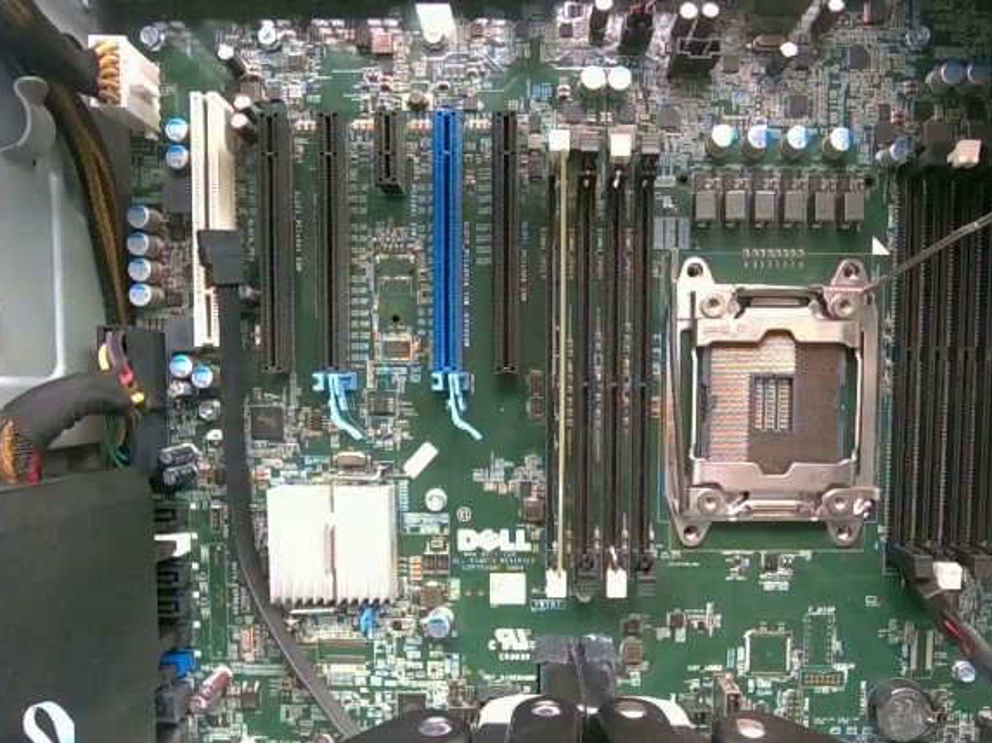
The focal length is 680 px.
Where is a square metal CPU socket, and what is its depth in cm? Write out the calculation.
Pixel: (771, 399)
Edge pixels: (772, 286), (772, 520)
Size in the image = 520 − 286 = 234 px
Actual size ≈ 8.3 cm
Depth = focal length × actual size ÷ size in the image = 680 × 8.3 ÷ 234 = 24.1 cm
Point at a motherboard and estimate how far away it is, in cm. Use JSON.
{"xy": [591, 385], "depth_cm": 24.3}
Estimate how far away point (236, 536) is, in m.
0.243
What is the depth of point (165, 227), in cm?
24.3
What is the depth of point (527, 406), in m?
0.246
